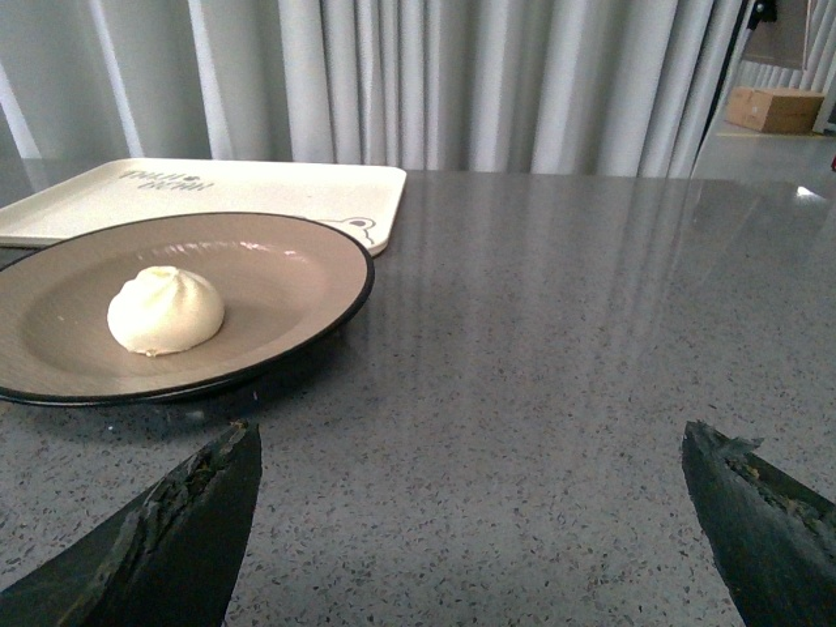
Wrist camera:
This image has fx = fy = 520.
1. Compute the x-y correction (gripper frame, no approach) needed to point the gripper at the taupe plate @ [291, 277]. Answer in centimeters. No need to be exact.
left: 9 and down: 8
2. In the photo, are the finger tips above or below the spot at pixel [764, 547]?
above
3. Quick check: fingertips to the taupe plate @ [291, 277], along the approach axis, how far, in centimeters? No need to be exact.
24
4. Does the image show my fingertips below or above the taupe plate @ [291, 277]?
below
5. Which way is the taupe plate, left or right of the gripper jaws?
left
